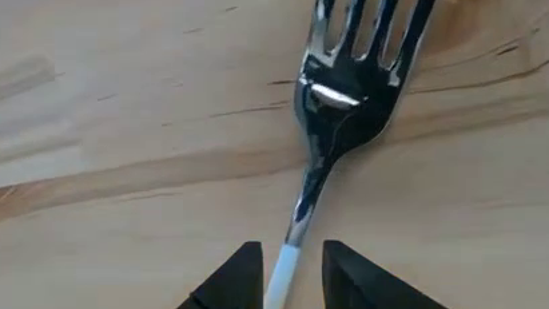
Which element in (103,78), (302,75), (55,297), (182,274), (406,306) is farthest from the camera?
(55,297)

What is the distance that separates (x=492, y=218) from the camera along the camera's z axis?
121 millimetres

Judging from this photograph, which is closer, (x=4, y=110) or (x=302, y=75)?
(x=302, y=75)

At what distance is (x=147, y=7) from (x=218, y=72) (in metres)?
0.028

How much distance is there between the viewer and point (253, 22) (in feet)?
0.395

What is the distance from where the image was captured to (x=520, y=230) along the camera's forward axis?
12.0cm

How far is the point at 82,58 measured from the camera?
0.139 meters

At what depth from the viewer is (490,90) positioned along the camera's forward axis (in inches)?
4.34

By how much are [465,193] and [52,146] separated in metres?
0.139

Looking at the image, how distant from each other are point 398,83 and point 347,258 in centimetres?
4.7

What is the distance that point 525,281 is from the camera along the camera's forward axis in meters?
0.125

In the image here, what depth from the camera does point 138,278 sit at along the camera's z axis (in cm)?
16.8

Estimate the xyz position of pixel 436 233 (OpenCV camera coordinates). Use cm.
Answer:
(4.7, 2.3, 12.7)

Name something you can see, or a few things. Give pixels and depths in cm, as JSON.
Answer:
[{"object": "fork", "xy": [347, 76], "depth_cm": 11.2}]

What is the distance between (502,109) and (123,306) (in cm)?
15.7

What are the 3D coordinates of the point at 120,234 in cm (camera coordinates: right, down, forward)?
(-5.9, 3.1, 16.2)

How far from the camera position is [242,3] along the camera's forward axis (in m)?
0.120

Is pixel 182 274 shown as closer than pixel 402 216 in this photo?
No
